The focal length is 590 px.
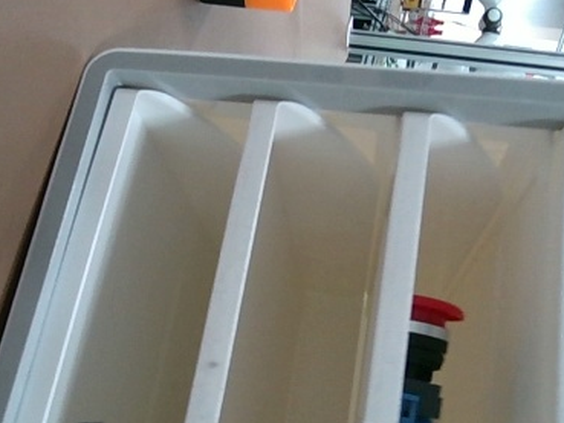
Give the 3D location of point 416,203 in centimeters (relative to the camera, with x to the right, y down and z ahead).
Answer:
(5.4, -0.3, 24.2)

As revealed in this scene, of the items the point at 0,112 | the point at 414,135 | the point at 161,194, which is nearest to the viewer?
the point at 0,112

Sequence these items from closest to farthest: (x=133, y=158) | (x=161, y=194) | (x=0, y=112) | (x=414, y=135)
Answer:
(x=0, y=112) → (x=414, y=135) → (x=133, y=158) → (x=161, y=194)

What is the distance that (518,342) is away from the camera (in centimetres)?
26.1

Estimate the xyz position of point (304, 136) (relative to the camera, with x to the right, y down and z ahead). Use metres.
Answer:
(0.011, -0.035, 0.284)

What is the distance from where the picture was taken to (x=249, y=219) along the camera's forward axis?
0.25 meters

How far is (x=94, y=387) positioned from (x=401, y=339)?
0.14m

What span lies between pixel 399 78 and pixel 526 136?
2.49 inches

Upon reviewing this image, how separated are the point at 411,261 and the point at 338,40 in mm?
967

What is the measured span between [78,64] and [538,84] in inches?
7.93

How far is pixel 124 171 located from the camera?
0.27 metres

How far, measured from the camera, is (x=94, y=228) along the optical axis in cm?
25.4

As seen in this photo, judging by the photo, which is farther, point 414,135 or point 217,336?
point 414,135

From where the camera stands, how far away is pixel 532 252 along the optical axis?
0.873ft

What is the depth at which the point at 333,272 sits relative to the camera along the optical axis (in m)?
0.50

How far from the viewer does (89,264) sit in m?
0.25

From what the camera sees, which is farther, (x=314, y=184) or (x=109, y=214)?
(x=314, y=184)

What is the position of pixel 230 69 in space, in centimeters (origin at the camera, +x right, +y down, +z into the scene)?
(-2.4, -6.4, 27.0)

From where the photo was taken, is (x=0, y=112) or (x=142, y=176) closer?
(x=0, y=112)

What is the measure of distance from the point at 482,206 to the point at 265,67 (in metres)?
0.14

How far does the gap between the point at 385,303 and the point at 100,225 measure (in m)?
0.12

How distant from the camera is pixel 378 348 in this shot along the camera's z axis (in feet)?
0.72

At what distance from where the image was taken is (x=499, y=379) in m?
0.28
